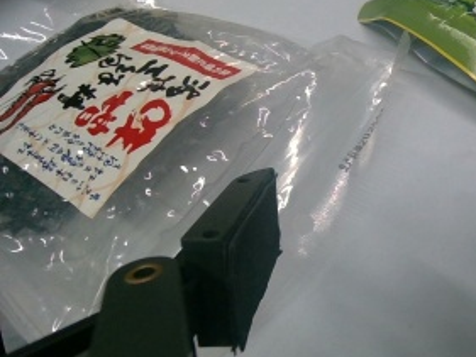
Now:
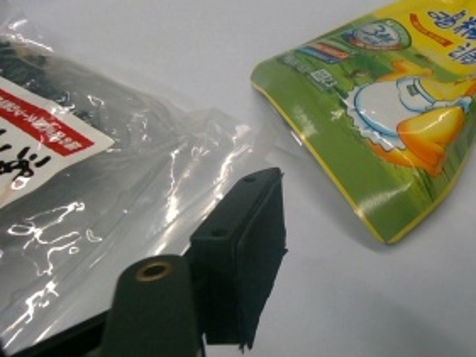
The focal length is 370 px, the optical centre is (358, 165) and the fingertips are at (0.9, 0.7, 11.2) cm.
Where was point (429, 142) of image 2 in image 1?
out of view
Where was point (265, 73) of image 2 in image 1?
[376, 7]
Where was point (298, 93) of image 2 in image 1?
[422, 12]
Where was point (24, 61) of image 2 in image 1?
[163, 17]
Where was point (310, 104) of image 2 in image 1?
[437, 18]
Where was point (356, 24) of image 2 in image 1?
out of view
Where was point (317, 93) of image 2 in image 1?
[442, 8]
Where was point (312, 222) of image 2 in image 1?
[449, 125]
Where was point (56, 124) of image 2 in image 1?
[206, 58]
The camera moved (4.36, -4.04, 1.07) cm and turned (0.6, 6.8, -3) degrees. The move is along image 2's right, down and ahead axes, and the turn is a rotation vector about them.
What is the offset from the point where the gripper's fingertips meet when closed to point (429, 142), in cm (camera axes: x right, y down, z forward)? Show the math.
Same point in image 1: out of view, so can't triangulate
Depth ~ 15.4 cm
Right of the camera = (x - centre x) * depth / focal length = (429 - 358) * 15.4 / 370 = 3.0 cm
Down from the camera = (y - centre y) * depth / focal length = (142 - 165) * 15.4 / 370 = -1.0 cm
Offset = (right, down, depth) - fingertips = (3.0, -1.0, 15.4) - (0.9, 0.7, 11.2) = (2.1, -1.7, 4.2) cm
Would closing now pinch that exact spot? no
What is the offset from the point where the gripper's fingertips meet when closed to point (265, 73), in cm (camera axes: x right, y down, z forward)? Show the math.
Same point in image 1: (376, 7)
Lens distortion: small
Corrected for the turn = (376, 7) rotated by (-0.6, -6.8, 3) degrees = (340, 12)
Disparity in x = 340 - 265 = 75 px
Pixels from centre = 340 - 358 = -18 px
Depth = (focal length * move right - pixels from centre * move ahead) / disparity = (370 * 4.36 - (-18) * 1.07) / 75 = (1613.2 - (-19.26)) / 75 = 1632.46 / 75 = 21.8 cm
Right of the camera = (x - centre x) * depth / focal length = (265 - 358) * 21.8 / 370 = -5.5 cm
Down from the camera = (y - centre y) * depth / focal length = (73 - 165) * 21.8 / 370 = -5.4 cm
Offset = (right, down, depth) - fingertips = (-5.5, -5.4, 21.8) - (0.9, 0.7, 11.2) = (-6.4, -6.1, 10.6) cm
Would closing now pinch that exact spot? no
